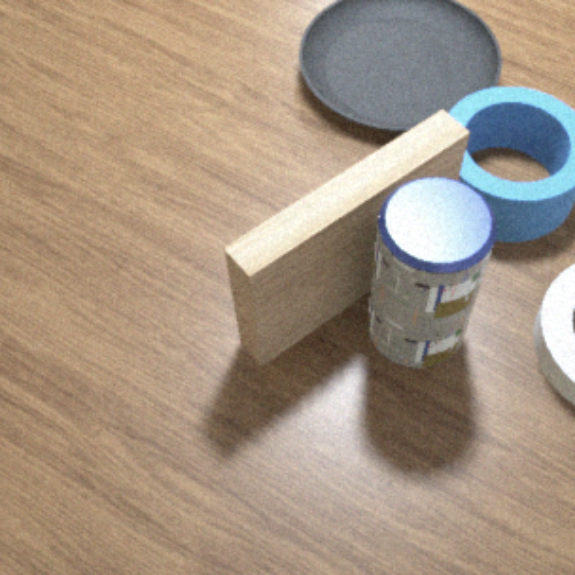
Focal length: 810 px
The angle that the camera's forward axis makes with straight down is 33°.
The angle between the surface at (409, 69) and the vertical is 90°.
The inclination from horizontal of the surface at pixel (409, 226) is 0°.
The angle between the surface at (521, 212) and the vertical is 0°.
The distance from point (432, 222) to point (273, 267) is 9.2 cm.
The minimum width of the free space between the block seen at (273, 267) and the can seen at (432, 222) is 0.9 cm.
